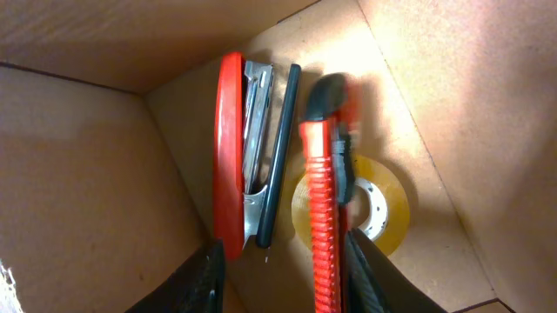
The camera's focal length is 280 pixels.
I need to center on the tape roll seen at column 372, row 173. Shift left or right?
right
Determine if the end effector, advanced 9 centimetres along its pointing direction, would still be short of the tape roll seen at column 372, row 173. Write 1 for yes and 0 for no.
0
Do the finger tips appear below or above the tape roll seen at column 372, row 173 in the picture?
below
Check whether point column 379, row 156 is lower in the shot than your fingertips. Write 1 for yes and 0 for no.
0
